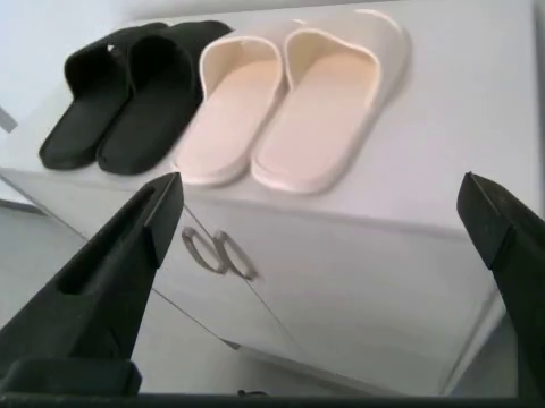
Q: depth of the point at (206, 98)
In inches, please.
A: approx. 16.8 in
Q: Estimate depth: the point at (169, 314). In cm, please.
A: approx. 93.1 cm
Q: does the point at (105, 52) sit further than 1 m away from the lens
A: no
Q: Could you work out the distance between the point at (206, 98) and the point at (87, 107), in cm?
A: approx. 16.2 cm
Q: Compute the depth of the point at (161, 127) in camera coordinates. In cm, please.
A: approx. 41.6 cm
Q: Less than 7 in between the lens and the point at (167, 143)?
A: no
